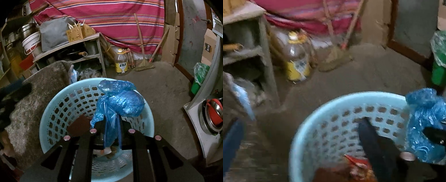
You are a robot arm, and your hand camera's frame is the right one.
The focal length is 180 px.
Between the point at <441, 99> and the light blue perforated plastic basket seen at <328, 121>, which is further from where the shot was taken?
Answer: It's the light blue perforated plastic basket seen at <328, 121>.
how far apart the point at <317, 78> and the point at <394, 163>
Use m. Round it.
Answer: approx 1.14 metres
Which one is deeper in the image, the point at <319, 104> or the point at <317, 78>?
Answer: The point at <317, 78> is farther.
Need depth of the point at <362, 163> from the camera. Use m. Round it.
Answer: The camera is 0.37 metres from the point at <362, 163>.
